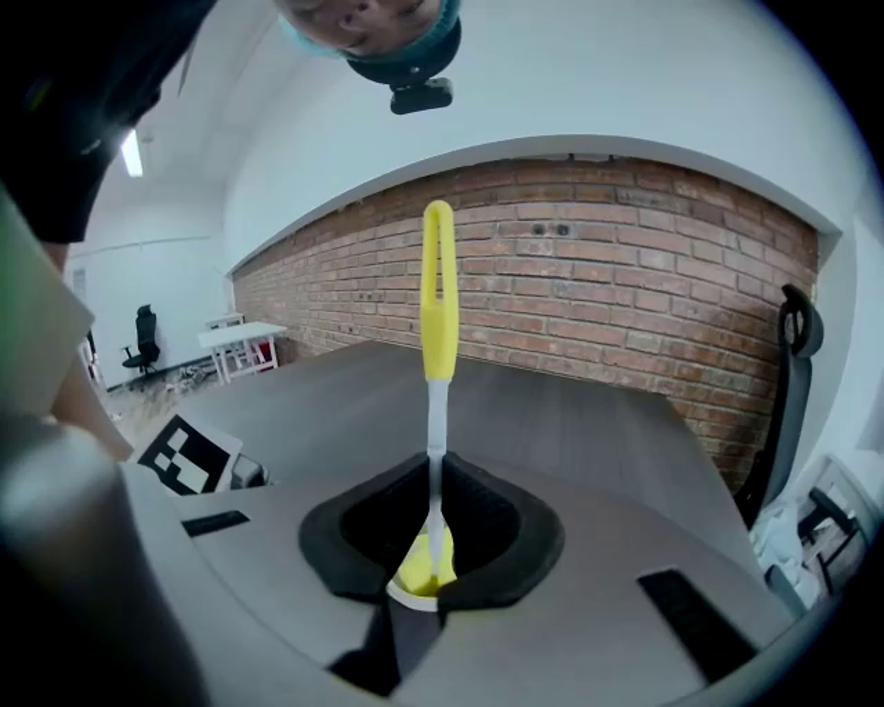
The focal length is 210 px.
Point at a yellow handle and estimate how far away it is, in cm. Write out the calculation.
Pixel: (439, 318)
Endpoints: (439, 200), (439, 379)
Size in the image = 379 - 200 = 179 px
Real size ≈ 8.9 cm
Distance from the camera = focal length × real size / size in the image = 210 × 8.9 / 179 = 10.4 cm
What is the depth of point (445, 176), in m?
0.629
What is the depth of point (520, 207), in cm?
54.9
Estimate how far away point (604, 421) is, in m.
0.371
